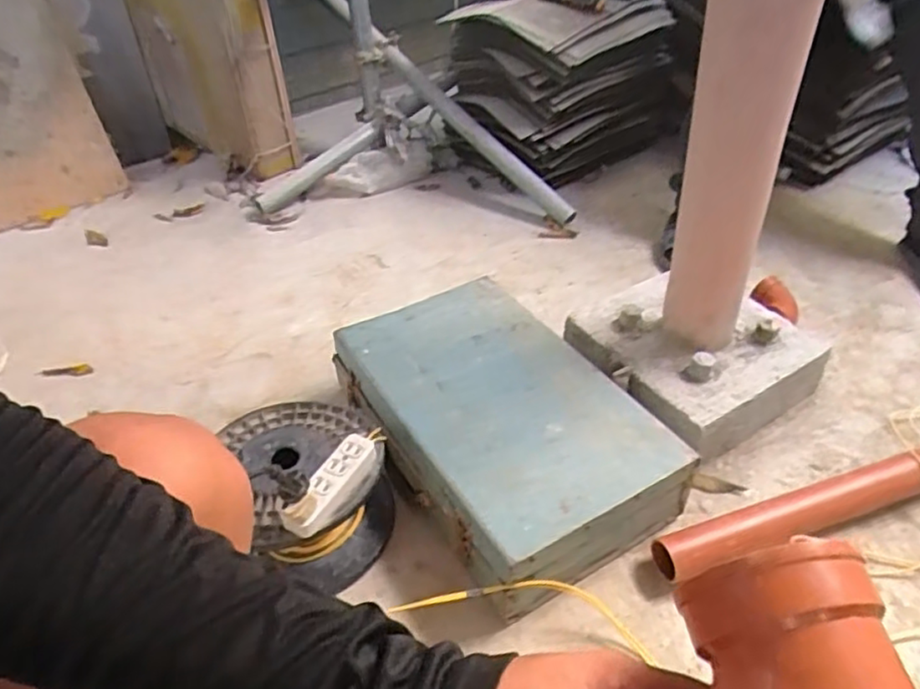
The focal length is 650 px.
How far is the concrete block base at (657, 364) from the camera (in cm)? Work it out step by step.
Opposite edges: (565, 324), (830, 349)
Real size ~ 43.0 cm
Size in the image = sqrt((830 - 565)**2 + (349 - 324)**2) = 266 px
Depth = focal length * real size / size in the image = 650 * 43.0 / 266 = 105.1 cm
